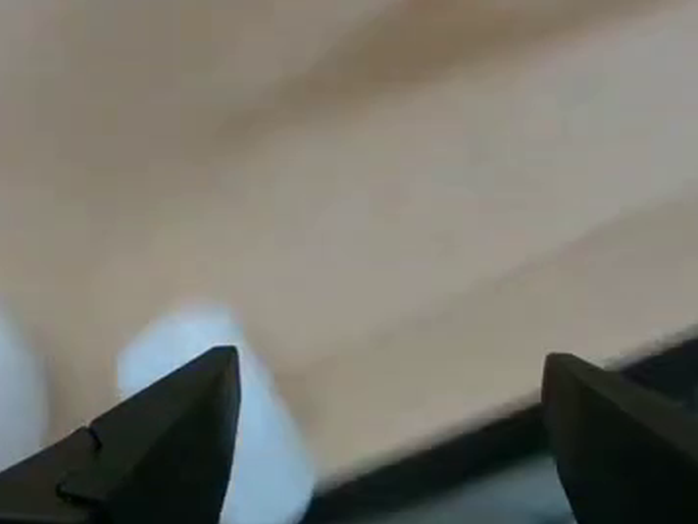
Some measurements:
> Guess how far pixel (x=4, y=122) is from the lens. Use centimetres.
14.0 centimetres
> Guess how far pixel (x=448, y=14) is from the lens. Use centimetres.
14.2 centimetres
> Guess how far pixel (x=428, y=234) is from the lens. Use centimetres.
17.3 centimetres
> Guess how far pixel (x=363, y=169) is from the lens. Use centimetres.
16.0 centimetres
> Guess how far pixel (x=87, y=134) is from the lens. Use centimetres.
14.4 centimetres
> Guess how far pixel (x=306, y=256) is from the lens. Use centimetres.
17.1 centimetres
